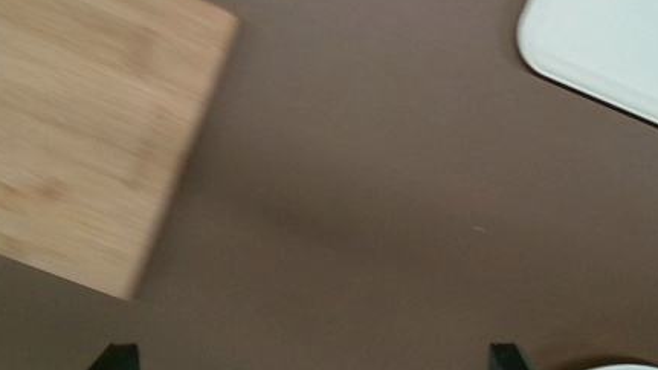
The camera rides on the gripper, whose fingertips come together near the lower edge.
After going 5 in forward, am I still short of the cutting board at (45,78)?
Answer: Yep.
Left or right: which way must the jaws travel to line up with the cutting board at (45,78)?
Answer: Left.
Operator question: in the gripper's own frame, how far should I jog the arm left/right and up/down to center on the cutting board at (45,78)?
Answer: 8.5 in left; 3.1 in up.
